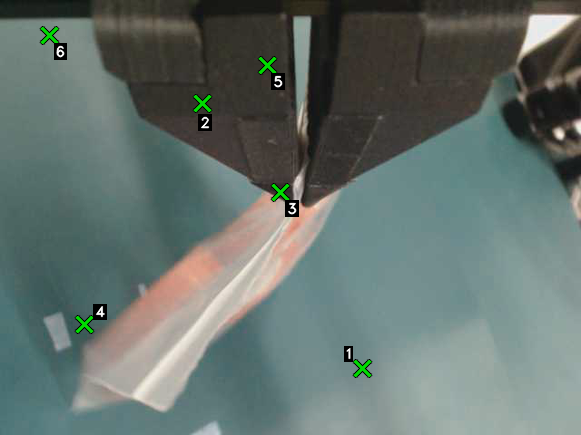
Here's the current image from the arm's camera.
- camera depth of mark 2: 8.6 cm
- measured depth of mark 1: 35.4 cm
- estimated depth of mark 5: 8.1 cm
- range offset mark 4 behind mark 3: 17.0 cm
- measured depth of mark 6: 33.5 cm
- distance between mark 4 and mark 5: 26.2 cm
